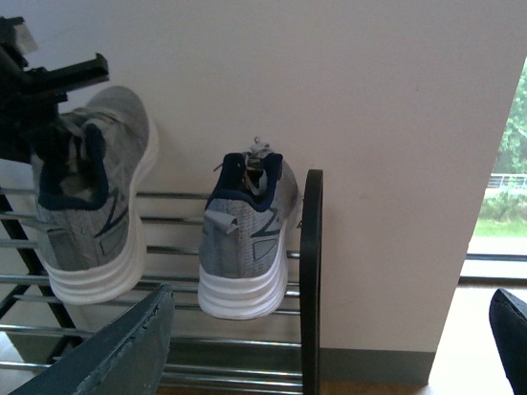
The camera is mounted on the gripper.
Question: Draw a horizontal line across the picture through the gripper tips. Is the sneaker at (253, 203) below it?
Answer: No.

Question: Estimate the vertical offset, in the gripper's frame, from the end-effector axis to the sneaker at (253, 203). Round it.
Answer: Shift 8 cm down.

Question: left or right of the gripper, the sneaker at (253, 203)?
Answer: Confirmed: left.

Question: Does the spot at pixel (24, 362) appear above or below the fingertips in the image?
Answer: The spot at pixel (24, 362) appears below the fingertips in the image.

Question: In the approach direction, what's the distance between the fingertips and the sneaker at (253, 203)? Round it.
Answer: Roughly 20 cm.

